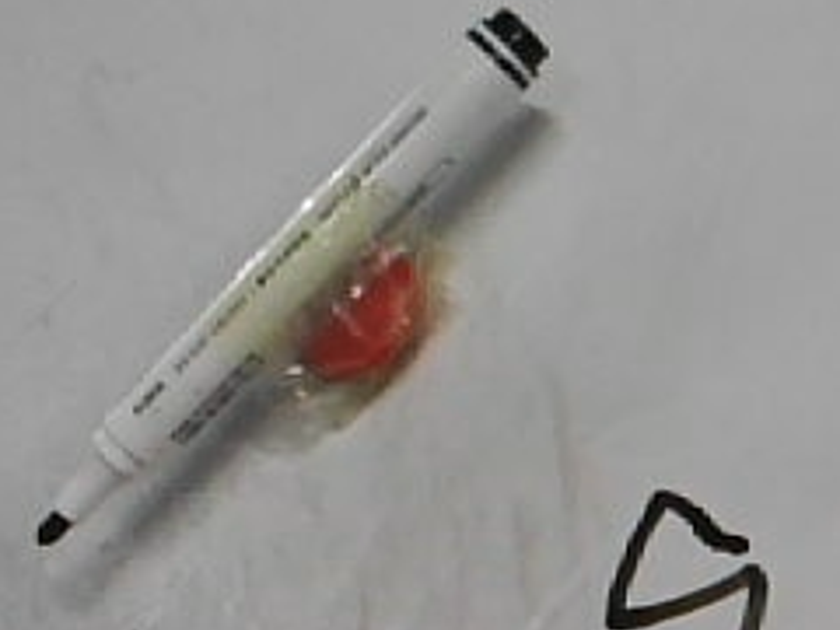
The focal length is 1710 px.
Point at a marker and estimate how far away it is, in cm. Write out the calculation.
Position in the image: (253, 330)
Edge pixels: (252, 255), (318, 317)
Span in pixels = sqrt((318 - 252)**2 + (317 - 255)**2) = 91 px
True span ~ 1.8 cm
Depth = focal length * true span / span in pixels = 1710 * 1.8 / 91 = 33.8 cm
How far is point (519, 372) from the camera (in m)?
0.331
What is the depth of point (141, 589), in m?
0.352
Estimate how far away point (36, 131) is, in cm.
42.2
